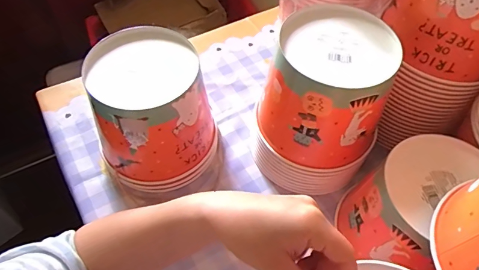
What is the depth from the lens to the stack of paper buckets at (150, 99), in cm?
48.5
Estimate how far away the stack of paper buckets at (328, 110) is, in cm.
47.8
